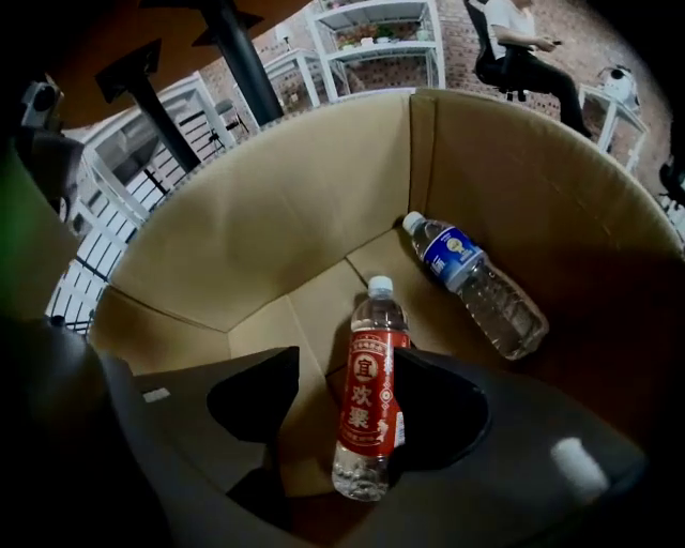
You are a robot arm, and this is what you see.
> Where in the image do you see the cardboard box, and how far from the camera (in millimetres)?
(269, 226), 160 mm
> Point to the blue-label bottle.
(471, 280)
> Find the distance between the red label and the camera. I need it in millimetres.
110
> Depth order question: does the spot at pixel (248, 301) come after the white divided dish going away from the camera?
Not found
